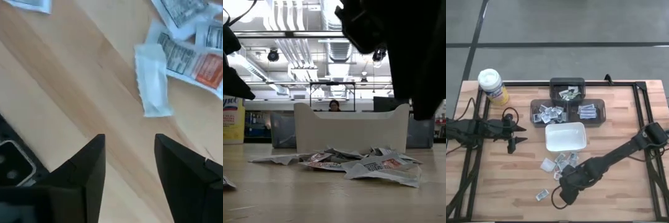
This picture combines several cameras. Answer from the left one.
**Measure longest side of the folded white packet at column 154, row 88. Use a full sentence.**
The physical length of the folded white packet at column 154, row 88 comes to roughly 5.6 cm.

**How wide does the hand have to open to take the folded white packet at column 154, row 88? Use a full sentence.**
Measured across, the folded white packet at column 154, row 88 comes to 2.2 cm.

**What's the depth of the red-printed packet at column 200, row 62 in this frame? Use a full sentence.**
The z-distance from the camera to the red-printed packet at column 200, row 62 is 13.4 cm.

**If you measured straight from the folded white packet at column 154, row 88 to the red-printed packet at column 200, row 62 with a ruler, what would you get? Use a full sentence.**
The estimated distance from the red-printed packet at column 200, row 62 to the folded white packet at column 154, row 88 is 3.6 cm.

